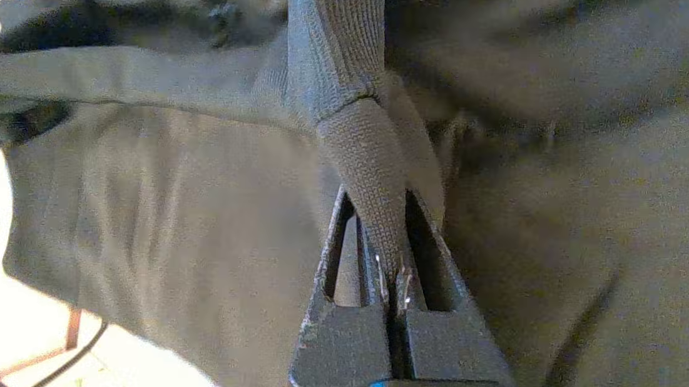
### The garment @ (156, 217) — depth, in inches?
About 11.7 inches

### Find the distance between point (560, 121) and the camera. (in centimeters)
About 17.6 centimeters

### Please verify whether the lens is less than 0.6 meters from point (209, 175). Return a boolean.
True

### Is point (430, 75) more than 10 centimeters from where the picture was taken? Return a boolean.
True

